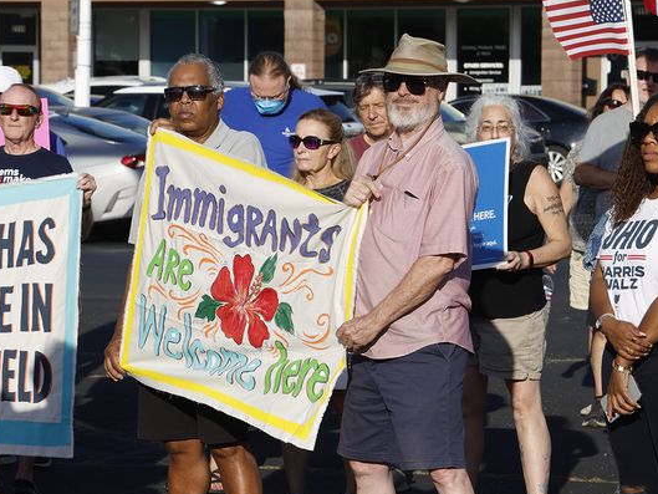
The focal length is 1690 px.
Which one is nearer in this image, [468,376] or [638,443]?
[638,443]

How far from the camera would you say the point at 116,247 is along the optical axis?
18.7 metres

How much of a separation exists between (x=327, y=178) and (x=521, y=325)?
105 centimetres

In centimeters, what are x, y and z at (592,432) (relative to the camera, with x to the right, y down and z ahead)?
(146, 103, 941)

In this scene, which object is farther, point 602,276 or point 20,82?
point 20,82

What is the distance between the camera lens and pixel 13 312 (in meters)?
7.60

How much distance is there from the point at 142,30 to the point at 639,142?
113 ft

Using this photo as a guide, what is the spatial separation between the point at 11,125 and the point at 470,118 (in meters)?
2.20

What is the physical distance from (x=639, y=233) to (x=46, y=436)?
3161mm

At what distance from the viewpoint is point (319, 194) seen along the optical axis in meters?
6.03

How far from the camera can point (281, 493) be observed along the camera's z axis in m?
8.02

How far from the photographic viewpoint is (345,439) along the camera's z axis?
591cm

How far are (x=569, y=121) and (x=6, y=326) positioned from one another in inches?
775

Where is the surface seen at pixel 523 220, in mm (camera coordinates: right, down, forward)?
(827, -111, 7228)

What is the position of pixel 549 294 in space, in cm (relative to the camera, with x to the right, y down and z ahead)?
(99, 21, 762)

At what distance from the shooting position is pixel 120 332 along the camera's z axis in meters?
6.19

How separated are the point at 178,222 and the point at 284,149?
2304 millimetres

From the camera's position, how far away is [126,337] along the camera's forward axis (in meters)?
6.16

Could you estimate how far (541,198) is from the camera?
7232mm

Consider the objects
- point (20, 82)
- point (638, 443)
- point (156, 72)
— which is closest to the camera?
point (638, 443)

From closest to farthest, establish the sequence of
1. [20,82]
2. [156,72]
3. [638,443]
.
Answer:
[638,443] < [20,82] < [156,72]

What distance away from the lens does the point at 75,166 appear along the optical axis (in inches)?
739
